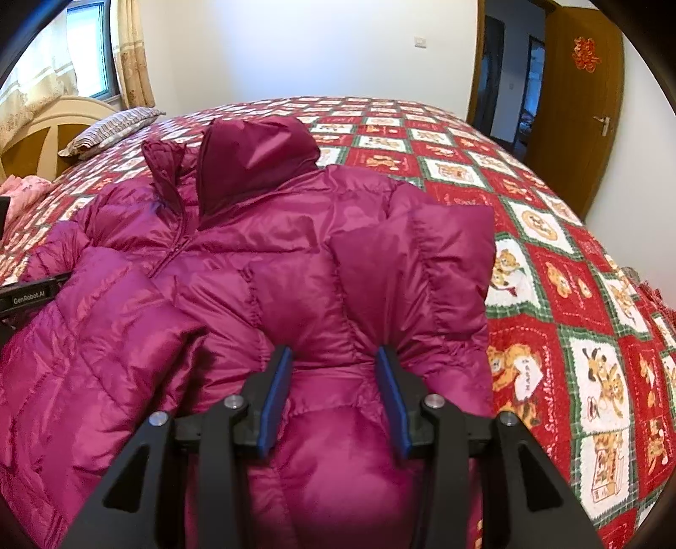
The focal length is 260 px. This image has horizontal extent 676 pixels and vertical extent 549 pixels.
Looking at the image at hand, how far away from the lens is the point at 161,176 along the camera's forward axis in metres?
0.165

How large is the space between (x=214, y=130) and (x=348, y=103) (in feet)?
2.639

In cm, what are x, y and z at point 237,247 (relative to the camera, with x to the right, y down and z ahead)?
(-5.8, -2.5, 15.3)

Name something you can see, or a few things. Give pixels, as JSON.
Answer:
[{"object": "striped pillow", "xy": [114, 131]}]

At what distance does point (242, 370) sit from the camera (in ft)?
0.358

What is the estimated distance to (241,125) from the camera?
0.153m

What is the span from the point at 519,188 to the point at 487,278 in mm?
295

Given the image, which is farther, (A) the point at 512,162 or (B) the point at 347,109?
(B) the point at 347,109

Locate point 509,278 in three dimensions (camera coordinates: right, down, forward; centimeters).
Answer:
(13.0, -0.7, 15.5)

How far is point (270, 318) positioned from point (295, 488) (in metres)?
0.076

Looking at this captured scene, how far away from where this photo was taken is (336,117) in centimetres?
50.9

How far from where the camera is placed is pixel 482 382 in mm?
88

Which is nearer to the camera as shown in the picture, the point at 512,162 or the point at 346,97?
the point at 512,162

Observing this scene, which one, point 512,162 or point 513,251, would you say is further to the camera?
point 512,162

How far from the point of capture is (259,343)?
11.6cm

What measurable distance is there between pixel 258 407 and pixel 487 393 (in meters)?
0.089

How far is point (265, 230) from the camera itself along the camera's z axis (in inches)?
6.03

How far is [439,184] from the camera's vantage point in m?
0.255
